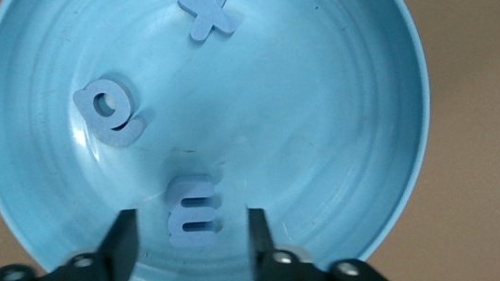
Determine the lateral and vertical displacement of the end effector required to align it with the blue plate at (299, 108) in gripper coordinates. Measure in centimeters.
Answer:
right: 5.3 centimeters, then up: 5.1 centimeters
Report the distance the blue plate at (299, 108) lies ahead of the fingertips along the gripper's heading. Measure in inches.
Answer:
about 0.9 inches
